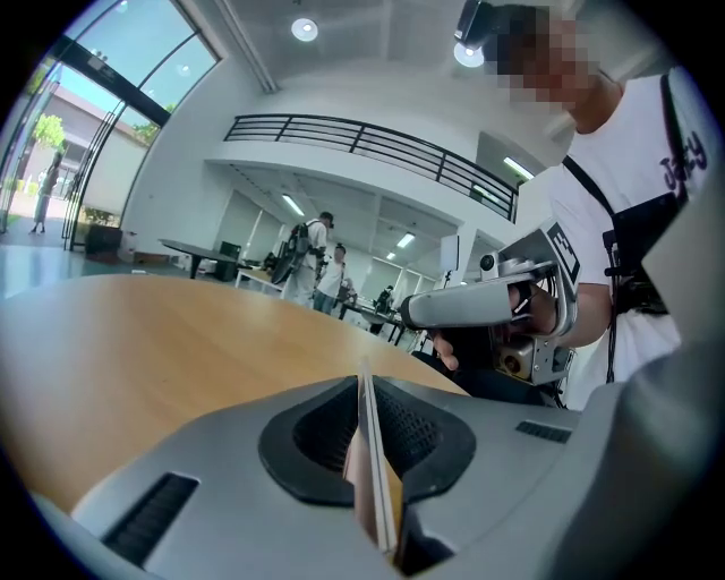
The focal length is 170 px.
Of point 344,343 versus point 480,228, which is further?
point 480,228

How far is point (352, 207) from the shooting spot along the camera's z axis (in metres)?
3.48

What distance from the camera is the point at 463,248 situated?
2.06m

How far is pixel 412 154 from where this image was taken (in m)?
2.20

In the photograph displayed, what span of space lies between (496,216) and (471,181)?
28.13 inches

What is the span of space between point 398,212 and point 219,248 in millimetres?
4423

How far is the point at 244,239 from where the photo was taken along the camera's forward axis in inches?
174.91

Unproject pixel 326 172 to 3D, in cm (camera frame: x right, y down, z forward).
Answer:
(-46.4, -176.8, 210.9)

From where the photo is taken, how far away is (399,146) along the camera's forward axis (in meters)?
2.21

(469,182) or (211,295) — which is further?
(469,182)

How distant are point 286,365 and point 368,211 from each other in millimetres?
3686

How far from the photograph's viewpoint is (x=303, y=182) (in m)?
3.00

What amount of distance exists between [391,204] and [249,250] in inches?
188.34

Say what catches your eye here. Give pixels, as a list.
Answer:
- thin card holder (373,493)

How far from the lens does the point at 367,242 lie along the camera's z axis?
5186 millimetres

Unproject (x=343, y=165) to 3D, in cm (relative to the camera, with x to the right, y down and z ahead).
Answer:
(-22.2, -186.4, 208.9)

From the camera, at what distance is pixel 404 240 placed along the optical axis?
12.152ft

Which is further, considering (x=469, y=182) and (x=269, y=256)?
(x=269, y=256)
